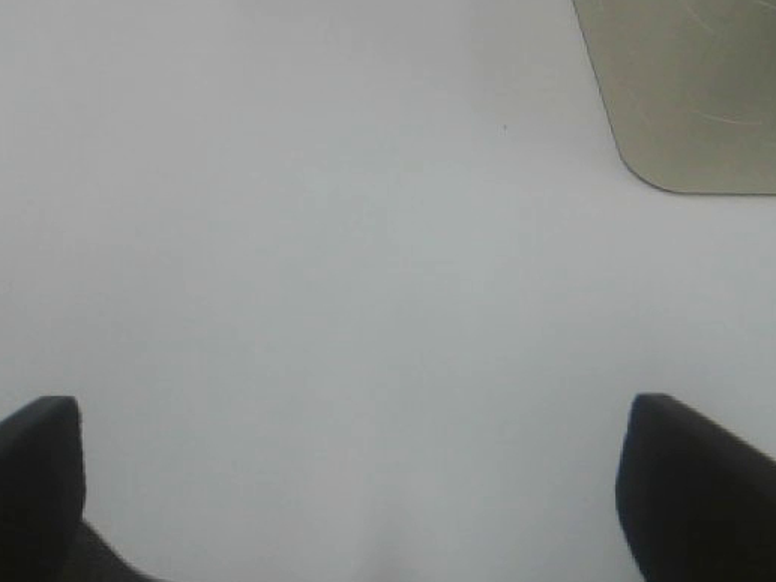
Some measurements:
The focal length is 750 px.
the beige box at 713,42 up/down offset (gripper frame) = up 0.040 m
the beige box at 713,42 horizontal offset from tool tip = right 0.167 m
forward gripper travel left to the beige box at 713,42 = 0.245 m
